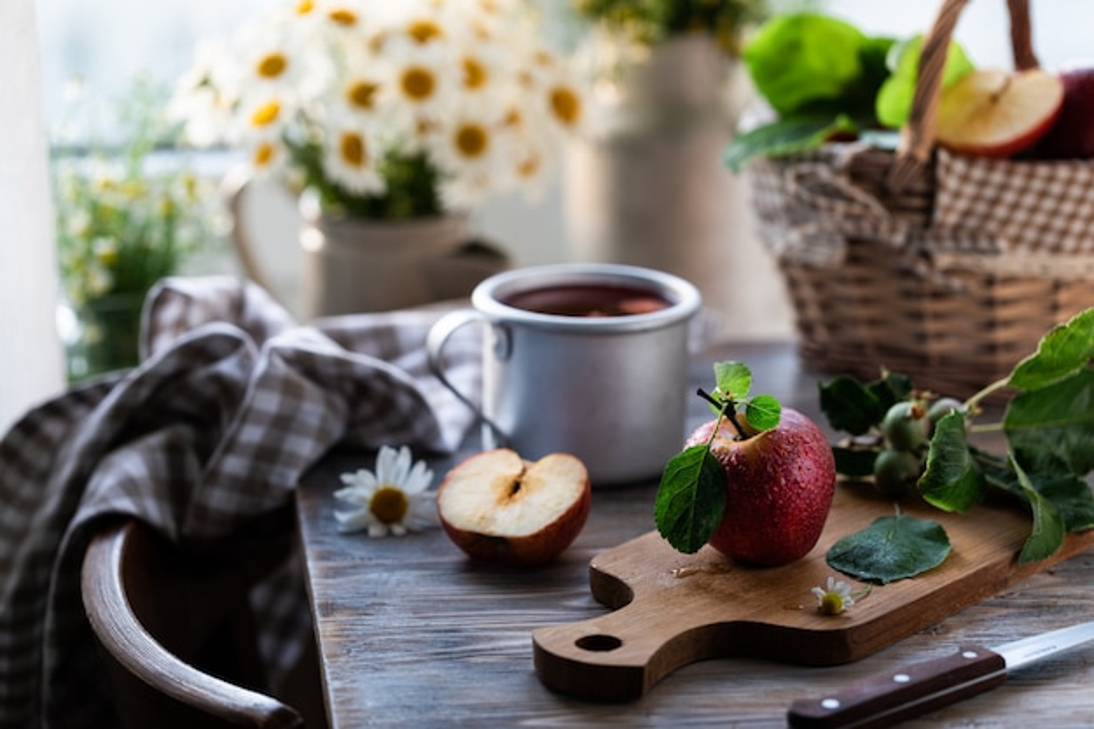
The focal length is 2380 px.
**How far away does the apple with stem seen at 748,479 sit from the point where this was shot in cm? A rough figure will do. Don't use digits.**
one hundred two centimetres

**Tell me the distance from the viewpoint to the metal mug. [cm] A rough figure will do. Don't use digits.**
one hundred fourteen centimetres

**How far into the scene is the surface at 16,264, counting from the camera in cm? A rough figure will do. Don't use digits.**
one hundred thirty-one centimetres

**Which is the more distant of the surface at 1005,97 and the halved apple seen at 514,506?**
the surface at 1005,97

